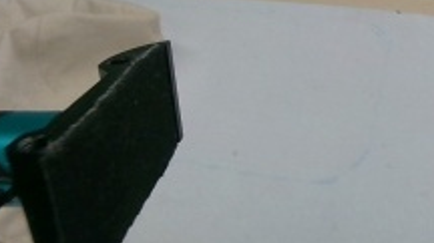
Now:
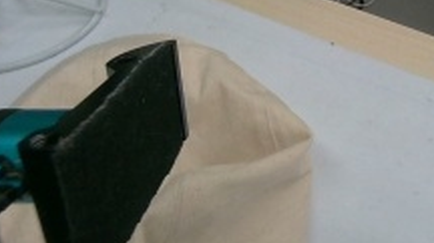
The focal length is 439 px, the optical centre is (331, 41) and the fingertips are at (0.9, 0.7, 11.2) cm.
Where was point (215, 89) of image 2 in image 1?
[86, 5]
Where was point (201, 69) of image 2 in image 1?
out of view
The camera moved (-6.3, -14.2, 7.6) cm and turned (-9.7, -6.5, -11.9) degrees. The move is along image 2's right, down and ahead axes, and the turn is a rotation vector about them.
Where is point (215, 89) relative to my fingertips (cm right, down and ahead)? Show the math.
Match in image 1: (86, 5)
Lens distortion: small
Corrected for the turn = (86, 5) rotated by (9.7, 6.5, 11.9) degrees = (160, -112)
Parallax in y = -112 − 89 = -201 px
Pixels from centre = -112 − 41 = -153 px
Depth = (focal length × move down − pixels from centre × move ahead) / parallax = (439 × (-14.2) − (-153) × 7.6) / (-201) = (-6233.8 − (-1162.8)) / (-201) = -5071 / (-201) = 25.2 cm
Right of the camera = (x − centre x) × depth / focal length = (215 − 331) × 25.2 / 439 = -6.7 cm
Down from the camera = (y − centre y) × depth / focal length = (89 − 41) × 25.2 / 439 = 2.8 cm
Offset = (right, down, depth) − fingertips = (-6.7, 2.8, 25.2) − (0.9, 0.7, 11.2) = (-7.6, 2.1, 14.0) cm
Between the fingers? no
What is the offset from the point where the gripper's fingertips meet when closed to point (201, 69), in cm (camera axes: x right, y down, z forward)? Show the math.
Match in image 1: out of view, so can't triangulate
Depth by eye ≈ 26.3 cm
Right of the camera = (x − centre x) × depth / focal length = (201 − 331) × 26.3 / 439 = -7.8 cm
Down from the camera = (y − centre y) × depth / focal length = (69 − 41) × 26.3 / 439 = 1.7 cm
Offset = (right, down, depth) − fingertips = (-7.8, 1.7, 26.3) − (0.9, 0.7, 11.2) = (-8.7, 1.0, 15.1) cm
Between the fingers? no
